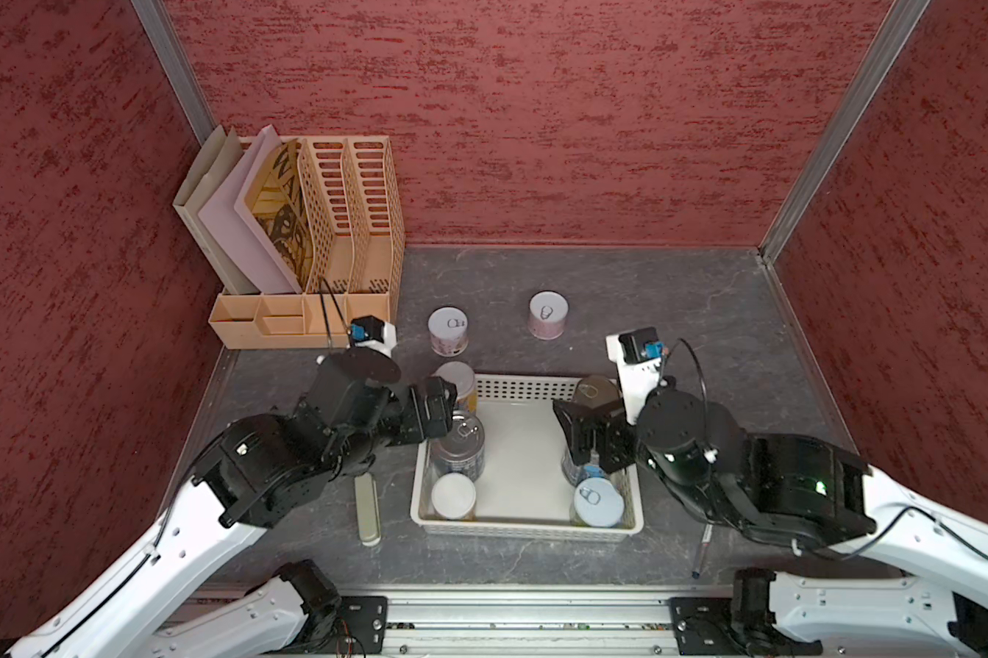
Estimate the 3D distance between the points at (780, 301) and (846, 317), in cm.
19.5
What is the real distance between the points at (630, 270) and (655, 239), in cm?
12.2
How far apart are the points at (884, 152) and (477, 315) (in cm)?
78.7
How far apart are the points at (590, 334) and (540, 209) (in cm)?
30.3
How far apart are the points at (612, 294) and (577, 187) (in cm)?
24.3
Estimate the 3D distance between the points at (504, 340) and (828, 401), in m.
0.648
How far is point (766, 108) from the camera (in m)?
0.996
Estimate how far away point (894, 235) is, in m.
0.892
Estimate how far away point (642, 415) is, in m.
0.458
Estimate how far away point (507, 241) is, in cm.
126.6
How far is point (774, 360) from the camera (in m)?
1.053
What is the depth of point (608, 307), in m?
1.129
